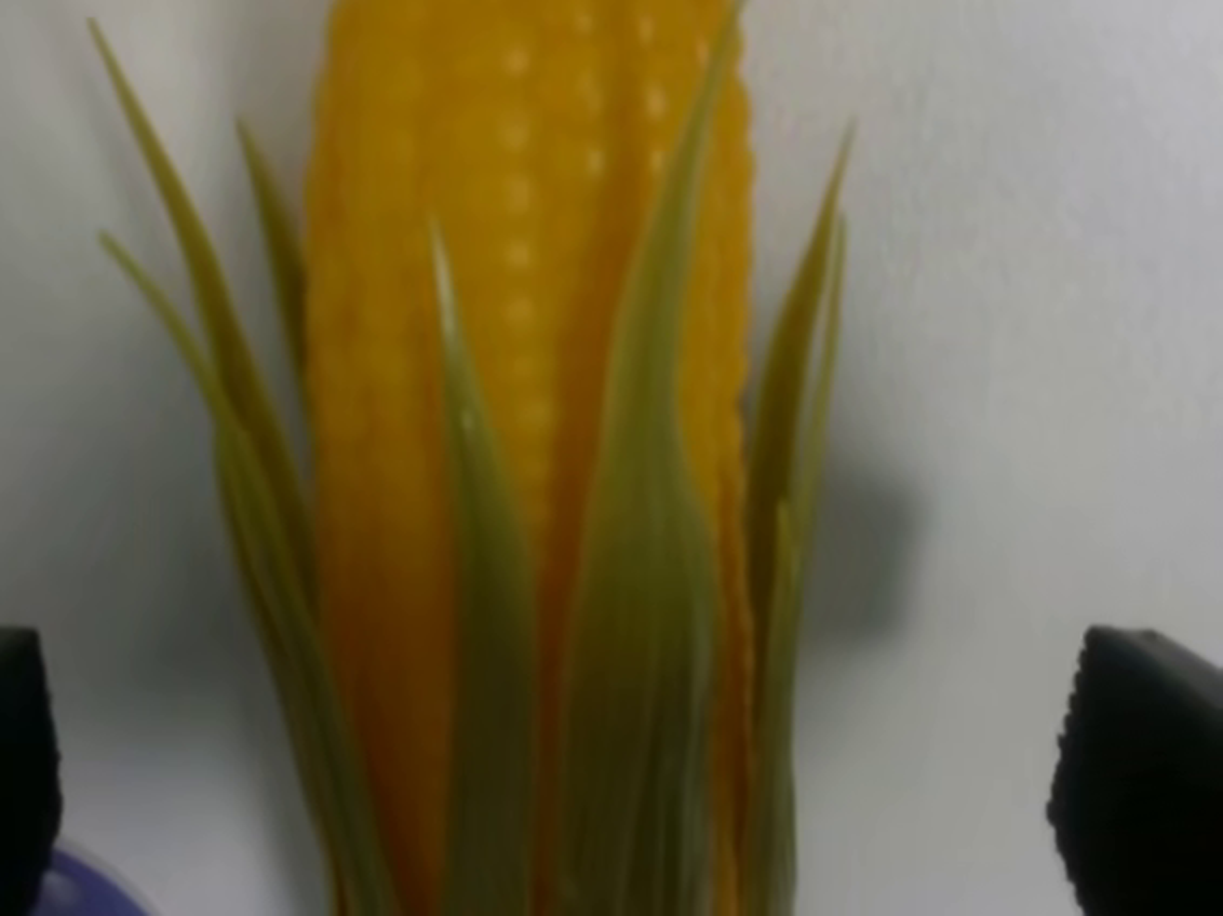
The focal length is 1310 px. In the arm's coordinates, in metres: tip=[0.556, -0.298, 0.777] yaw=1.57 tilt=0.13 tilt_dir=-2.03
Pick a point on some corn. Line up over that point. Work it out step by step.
Corn: pixel (523, 29)
Spot straight below the gripper: (562, 726)
Gap right in the picture ≈ -0.003 m
Gap up in the picture ≈ 0.062 m
Picture right, in the arm's axes = (cos(yaw), sin(yaw)) = (cos(1.57), sin(1.57)) = (0.001, 1.000)
Picture up, in the arm's axes = (-sin(yaw), cos(yaw)) = (-1.000, 0.001)
Move = gap right × picture right + gap up × picture up = -0.003 × (0.001, 1.000) + 0.062 × (-1.000, 0.001) = (-0.062, -0.003) m
Target = tip + move = (0.556, -0.298) + (-0.062, -0.003) = (0.494, -0.301) m
Distance to move = √((-0.062)² + (-0.003)²) = 0.062 m
Lined up already (within 0.02 m)? 0.062 ≥ 0.02, so no
